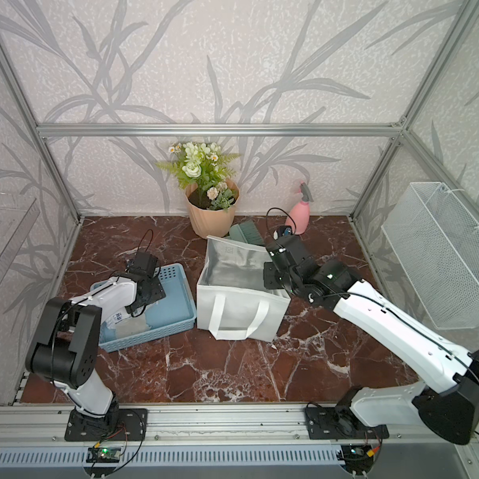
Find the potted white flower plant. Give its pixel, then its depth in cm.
(211, 194), 103.2 cm
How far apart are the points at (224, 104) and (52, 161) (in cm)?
62.9
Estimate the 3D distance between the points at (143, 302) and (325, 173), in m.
0.83
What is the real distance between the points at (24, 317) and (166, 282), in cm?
46.0
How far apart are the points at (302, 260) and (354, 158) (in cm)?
71.6
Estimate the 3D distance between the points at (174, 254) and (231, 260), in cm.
29.0
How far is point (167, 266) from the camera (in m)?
0.97
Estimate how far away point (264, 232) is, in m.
1.18
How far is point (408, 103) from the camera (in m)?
0.92
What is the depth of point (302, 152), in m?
1.06
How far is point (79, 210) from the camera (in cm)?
125.1
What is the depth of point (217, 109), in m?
0.94
